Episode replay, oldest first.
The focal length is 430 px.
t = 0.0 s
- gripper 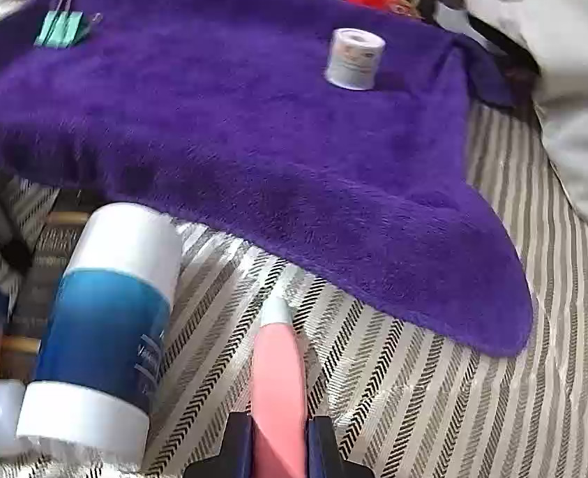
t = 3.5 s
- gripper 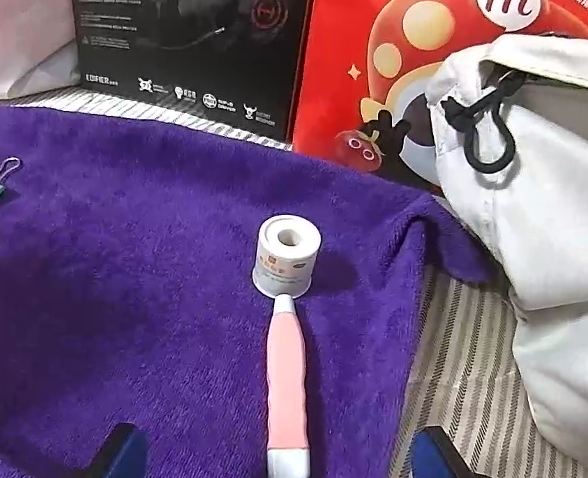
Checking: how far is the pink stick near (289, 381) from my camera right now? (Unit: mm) 168mm.
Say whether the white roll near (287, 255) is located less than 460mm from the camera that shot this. Yes.
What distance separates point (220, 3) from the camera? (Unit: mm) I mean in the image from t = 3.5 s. 260mm.
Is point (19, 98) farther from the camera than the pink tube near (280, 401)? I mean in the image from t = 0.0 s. Yes.
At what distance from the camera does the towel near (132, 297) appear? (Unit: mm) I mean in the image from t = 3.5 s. 200mm.
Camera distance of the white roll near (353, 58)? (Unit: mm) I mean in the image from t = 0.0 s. 233mm.
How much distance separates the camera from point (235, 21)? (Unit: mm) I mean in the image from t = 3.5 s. 266mm.
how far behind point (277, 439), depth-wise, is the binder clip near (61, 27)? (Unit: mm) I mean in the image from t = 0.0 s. 161mm.
